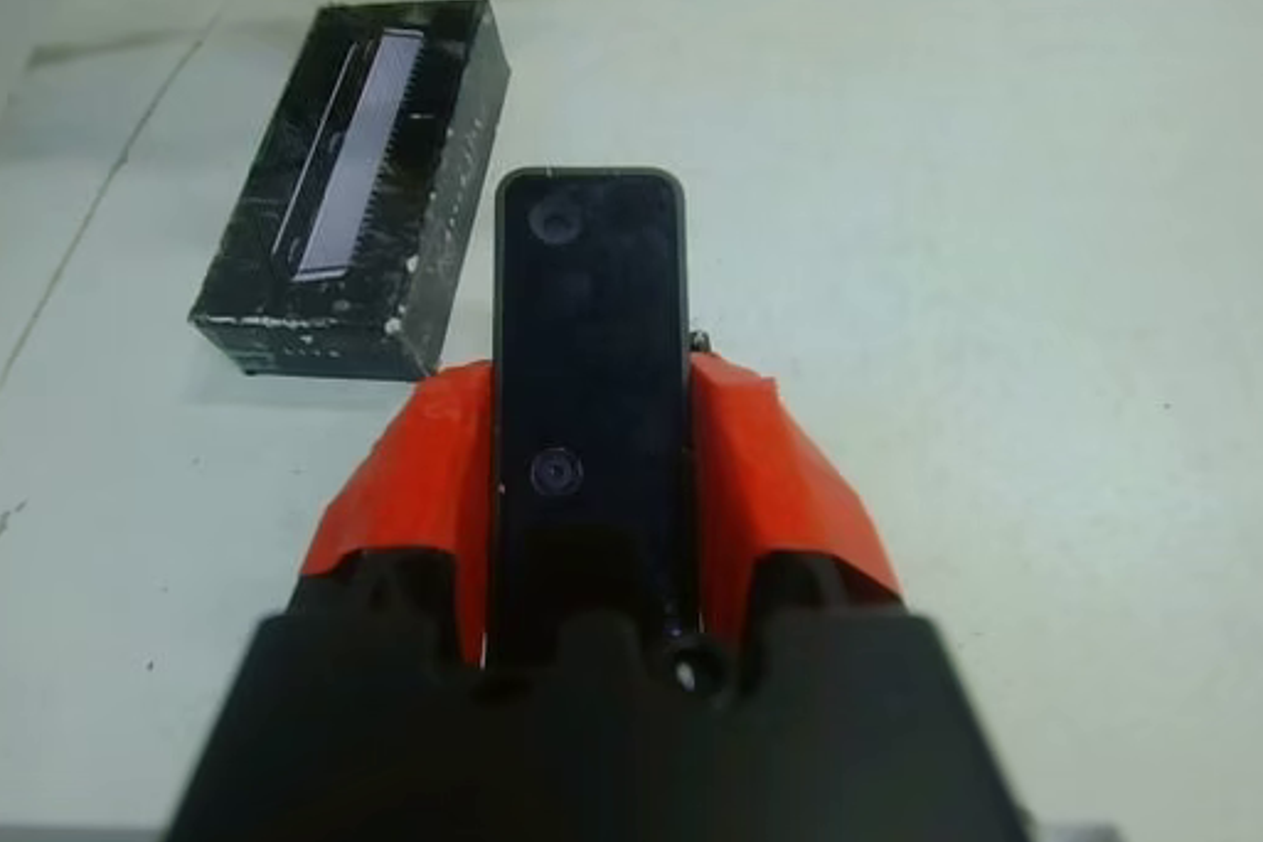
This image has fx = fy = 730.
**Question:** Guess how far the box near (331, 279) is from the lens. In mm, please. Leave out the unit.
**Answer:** 168

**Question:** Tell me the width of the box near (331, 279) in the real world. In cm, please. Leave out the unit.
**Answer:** 5.6

